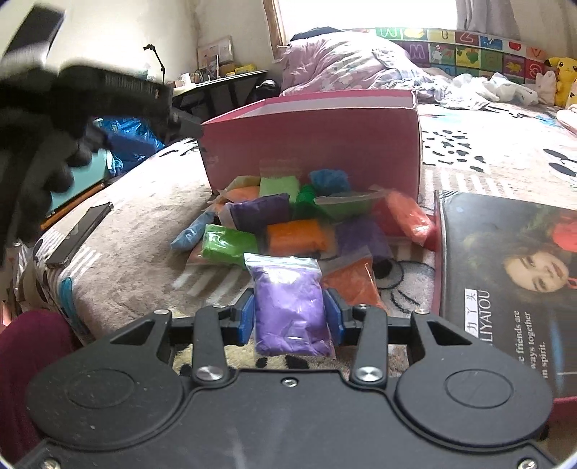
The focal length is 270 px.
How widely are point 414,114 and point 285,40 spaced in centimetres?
193.8

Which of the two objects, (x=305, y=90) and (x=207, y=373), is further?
(x=305, y=90)

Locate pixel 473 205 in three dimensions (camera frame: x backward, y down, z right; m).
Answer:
(-0.200, -0.025, 0.165)

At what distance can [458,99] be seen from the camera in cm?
80.0

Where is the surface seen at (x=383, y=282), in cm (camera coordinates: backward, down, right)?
(-19.5, 3.8, 7.1)

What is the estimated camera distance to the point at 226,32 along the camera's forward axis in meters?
1.710

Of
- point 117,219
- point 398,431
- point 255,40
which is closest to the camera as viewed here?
point 398,431

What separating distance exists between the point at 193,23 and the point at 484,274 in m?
2.643

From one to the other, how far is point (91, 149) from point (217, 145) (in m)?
0.166

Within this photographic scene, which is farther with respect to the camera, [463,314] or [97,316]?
[97,316]

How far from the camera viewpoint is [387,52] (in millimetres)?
1076

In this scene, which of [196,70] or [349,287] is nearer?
[349,287]

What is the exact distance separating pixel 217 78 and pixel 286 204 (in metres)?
2.028

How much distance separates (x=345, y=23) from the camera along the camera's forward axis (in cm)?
138.2

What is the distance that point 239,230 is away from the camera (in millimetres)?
245

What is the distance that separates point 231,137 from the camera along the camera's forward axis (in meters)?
0.304

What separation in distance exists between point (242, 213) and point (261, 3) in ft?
6.950

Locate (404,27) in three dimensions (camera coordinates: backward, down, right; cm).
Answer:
(-118.3, -127.0, 70.5)

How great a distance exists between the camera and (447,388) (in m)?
0.045

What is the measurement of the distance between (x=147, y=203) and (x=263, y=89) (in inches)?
59.84

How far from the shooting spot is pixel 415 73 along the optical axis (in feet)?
3.290

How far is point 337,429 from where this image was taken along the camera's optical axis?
0.133ft

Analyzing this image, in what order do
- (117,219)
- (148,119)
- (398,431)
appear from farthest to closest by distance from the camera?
(117,219) → (148,119) → (398,431)
